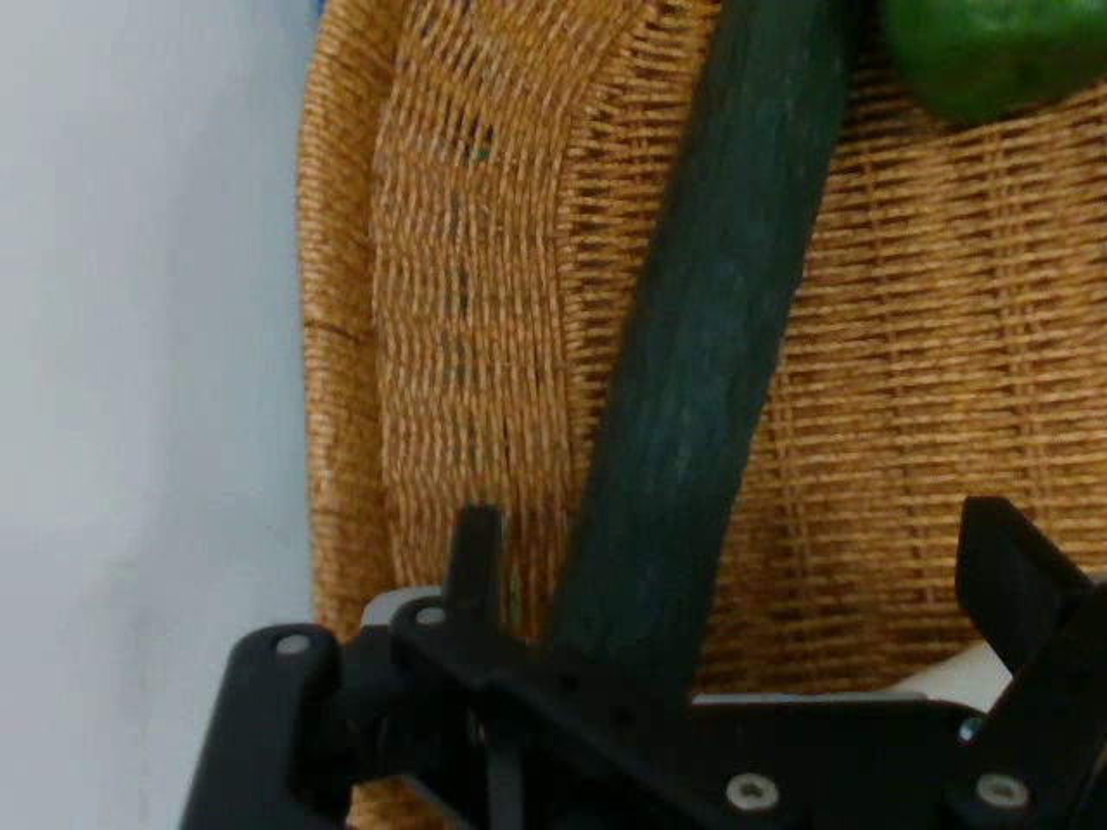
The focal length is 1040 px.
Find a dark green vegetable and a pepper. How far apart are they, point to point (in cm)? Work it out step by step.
Dark green vegetable: at (723, 260), depth ≈ 25.1 cm
Pepper: at (974, 59), depth ≈ 23.8 cm
Difference in the image plane ≈ 6.9 cm
Depth difference = 25.1 − 23.8 = 1.3 cm
Distance = √(difference in the image plane² + depth difference²) = √(6.9² + 1.3²) = 7.0 cm
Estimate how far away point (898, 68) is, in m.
0.252
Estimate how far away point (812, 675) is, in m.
0.270
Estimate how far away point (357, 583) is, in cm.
25.5
